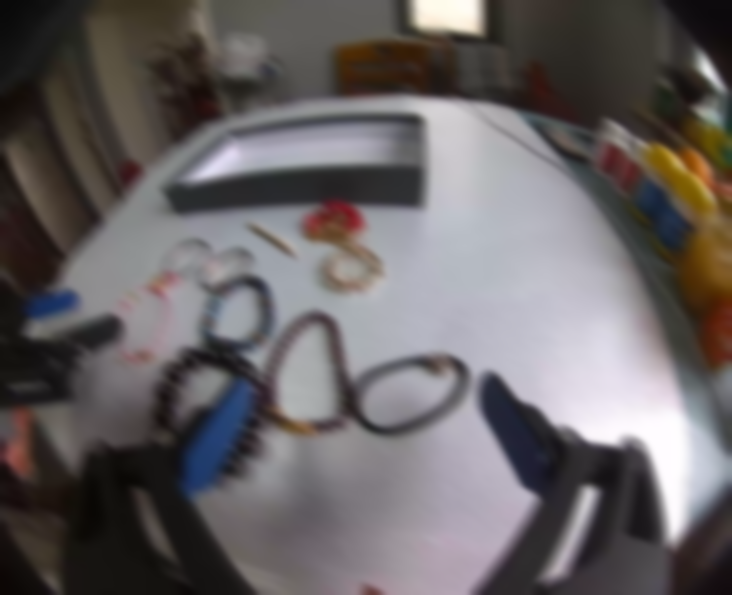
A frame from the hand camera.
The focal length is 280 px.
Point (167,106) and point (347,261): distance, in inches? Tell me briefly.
Close to 110.8 inches.
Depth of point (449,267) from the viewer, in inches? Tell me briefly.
About 7.6 inches from the camera.
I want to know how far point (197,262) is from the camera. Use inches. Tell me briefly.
Around 8.7 inches.
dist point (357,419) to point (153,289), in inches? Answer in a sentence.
I get 8.5 inches.
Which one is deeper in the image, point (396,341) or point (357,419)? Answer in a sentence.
My answer is point (396,341).
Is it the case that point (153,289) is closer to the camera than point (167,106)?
Yep
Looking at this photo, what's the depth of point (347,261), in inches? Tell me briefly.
Looks like 8.1 inches.
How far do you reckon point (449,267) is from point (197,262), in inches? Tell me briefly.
Roughly 8.4 inches.
